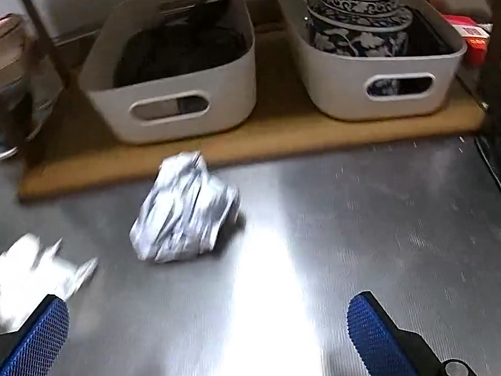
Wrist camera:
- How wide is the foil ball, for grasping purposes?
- About 71 millimeters.
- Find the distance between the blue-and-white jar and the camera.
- Roughly 192 millimeters from the viewpoint.
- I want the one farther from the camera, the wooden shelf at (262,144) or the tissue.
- The wooden shelf is farther.
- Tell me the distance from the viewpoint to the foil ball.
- About 198 millimeters.
